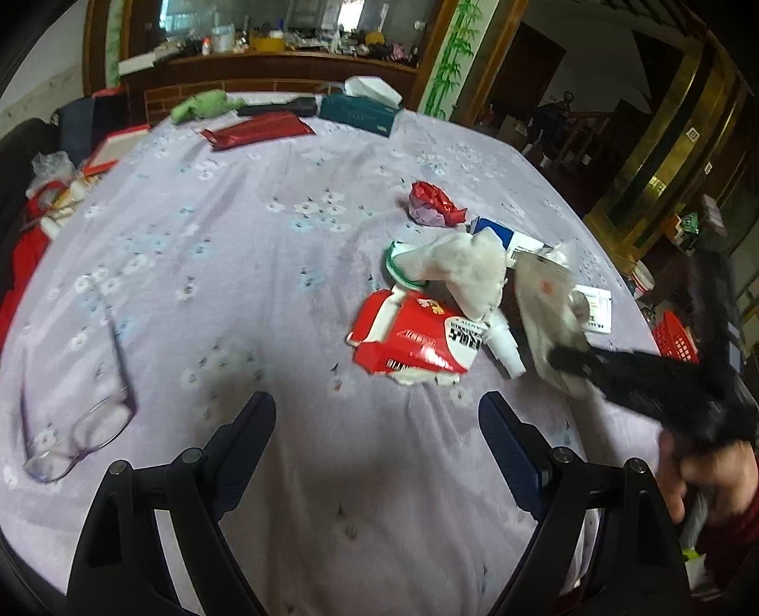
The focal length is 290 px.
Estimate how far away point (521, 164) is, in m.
0.602
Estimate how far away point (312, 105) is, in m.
0.437
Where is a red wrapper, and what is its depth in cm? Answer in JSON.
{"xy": [432, 204], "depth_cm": 28.8}
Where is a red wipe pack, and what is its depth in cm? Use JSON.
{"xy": [418, 341], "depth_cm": 19.3}
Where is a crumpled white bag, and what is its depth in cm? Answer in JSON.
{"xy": [460, 270], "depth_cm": 19.4}
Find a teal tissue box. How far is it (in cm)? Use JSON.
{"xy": [356, 112], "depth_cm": 43.1}
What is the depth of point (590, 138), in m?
2.209
